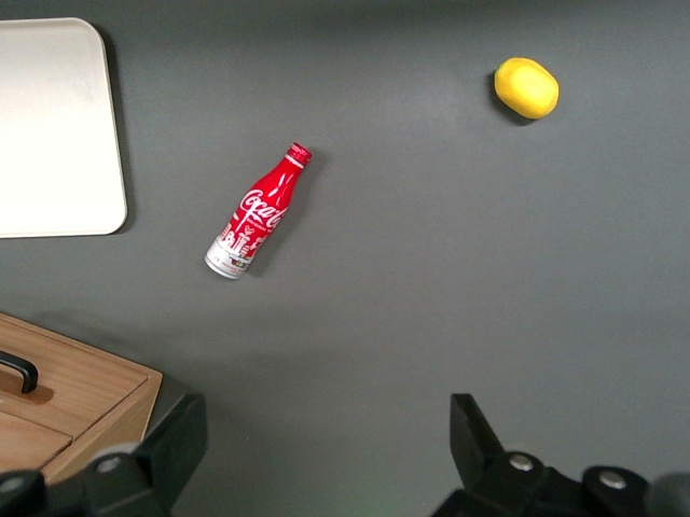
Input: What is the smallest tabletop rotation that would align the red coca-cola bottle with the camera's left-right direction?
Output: 53°
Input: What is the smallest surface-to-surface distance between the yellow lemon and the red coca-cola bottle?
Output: 23.7 cm
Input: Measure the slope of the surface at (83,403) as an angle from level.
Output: 86°
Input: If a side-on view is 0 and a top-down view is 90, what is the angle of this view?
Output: 79°
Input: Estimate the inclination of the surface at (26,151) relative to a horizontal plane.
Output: 1°
